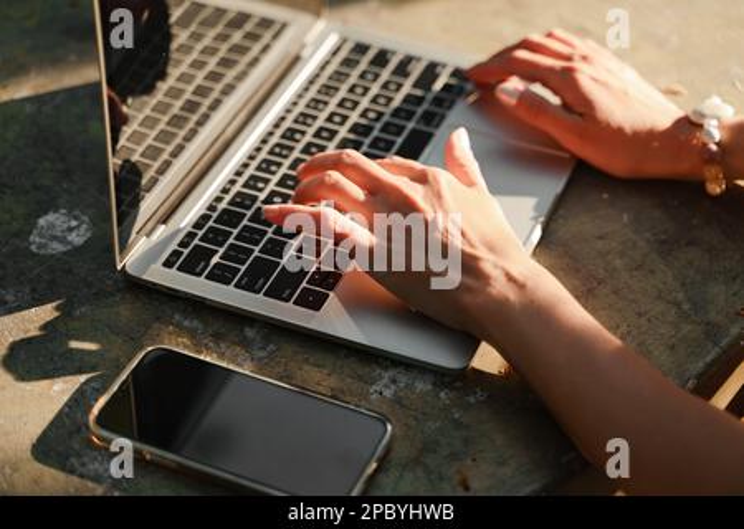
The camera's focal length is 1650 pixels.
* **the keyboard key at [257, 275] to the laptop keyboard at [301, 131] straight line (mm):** 154
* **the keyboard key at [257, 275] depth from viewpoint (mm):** 1084
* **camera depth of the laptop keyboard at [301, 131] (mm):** 1195
